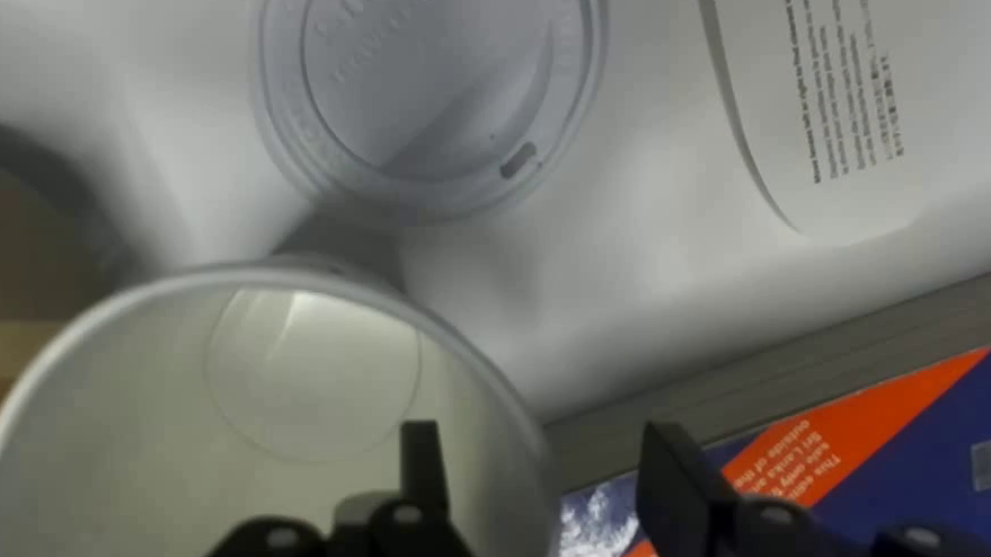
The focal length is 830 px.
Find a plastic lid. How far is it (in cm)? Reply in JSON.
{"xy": [425, 88], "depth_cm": 21.0}
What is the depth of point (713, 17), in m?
0.217
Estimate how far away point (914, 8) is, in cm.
21.6
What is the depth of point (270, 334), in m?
0.235
